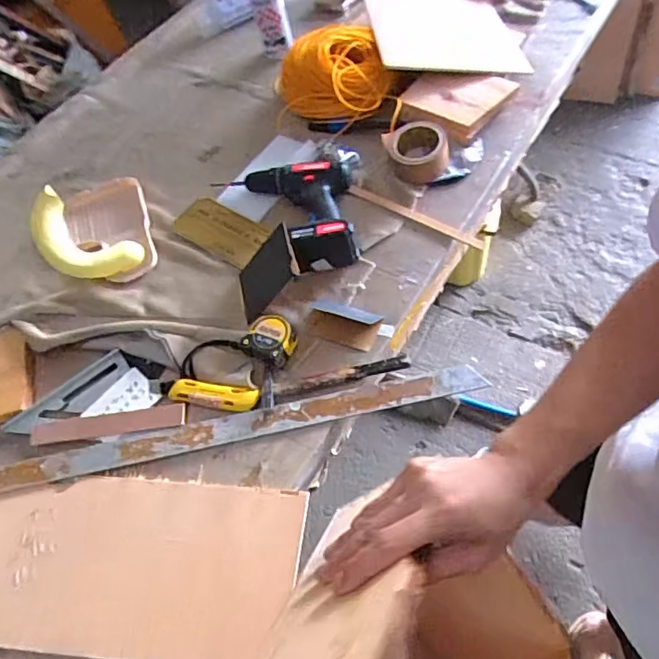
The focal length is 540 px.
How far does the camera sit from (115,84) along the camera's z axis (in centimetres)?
124.7

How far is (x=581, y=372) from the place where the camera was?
0.41 meters

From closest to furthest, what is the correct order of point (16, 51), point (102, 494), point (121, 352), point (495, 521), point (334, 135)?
point (495, 521)
point (102, 494)
point (121, 352)
point (334, 135)
point (16, 51)

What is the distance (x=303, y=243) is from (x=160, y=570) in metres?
0.46

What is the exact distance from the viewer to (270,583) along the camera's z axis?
0.63 meters

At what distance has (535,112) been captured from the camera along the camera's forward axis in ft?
3.15

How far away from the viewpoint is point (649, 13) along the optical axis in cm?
186.2

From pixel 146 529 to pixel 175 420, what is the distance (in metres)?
0.14

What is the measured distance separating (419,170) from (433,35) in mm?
650

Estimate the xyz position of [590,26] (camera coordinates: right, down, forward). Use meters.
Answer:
(0.552, -0.642, 1.079)

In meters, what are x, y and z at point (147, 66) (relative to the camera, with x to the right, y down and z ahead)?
(-0.411, -0.603, 1.269)

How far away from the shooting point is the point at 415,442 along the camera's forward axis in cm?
147.6

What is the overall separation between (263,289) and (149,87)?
673mm

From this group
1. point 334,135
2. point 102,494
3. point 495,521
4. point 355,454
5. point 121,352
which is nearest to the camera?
point 495,521

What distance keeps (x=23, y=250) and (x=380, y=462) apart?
3.148 ft

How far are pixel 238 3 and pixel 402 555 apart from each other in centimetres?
123.9

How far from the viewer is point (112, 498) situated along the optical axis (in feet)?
2.41

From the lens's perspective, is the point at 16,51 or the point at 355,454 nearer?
the point at 355,454

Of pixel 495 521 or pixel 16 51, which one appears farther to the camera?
pixel 16 51

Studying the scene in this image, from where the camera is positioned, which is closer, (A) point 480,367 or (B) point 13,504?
(B) point 13,504

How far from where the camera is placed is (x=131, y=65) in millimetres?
1277

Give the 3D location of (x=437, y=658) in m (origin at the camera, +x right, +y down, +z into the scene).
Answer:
(0.093, 0.279, 0.466)

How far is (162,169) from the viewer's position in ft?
3.50
